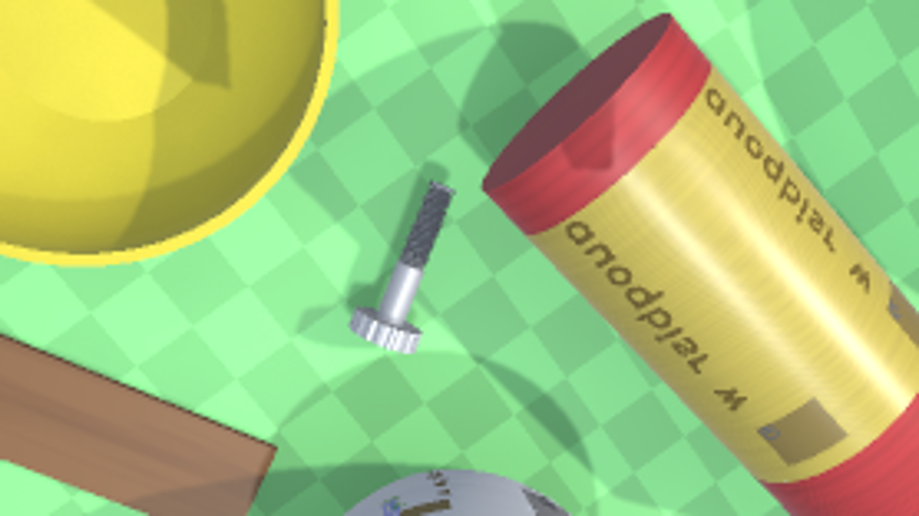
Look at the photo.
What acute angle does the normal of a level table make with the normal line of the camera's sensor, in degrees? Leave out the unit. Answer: 11
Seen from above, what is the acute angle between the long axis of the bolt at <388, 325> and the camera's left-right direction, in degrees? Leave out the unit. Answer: 68
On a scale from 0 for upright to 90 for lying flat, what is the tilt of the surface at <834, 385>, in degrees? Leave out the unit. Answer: 86
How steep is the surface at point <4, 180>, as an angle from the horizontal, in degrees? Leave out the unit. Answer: 47
